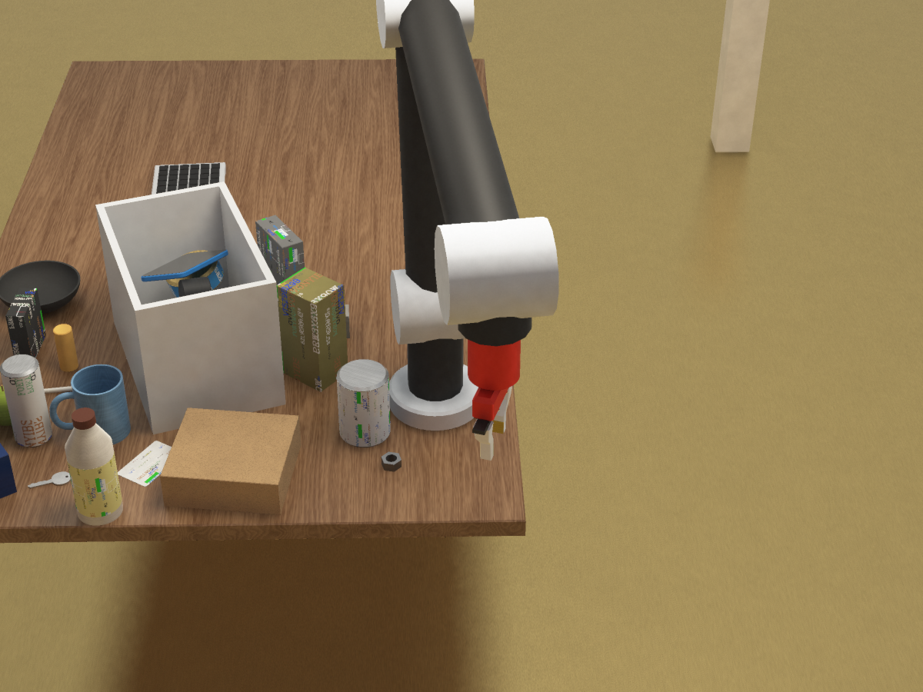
### Range to the box at (x=25, y=323)?
229 cm

### Range to the card at (x=147, y=464)?
215 cm

### Range to the bottle at (x=93, y=470)?
199 cm

### Range to the mug at (x=100, y=397)?
213 cm

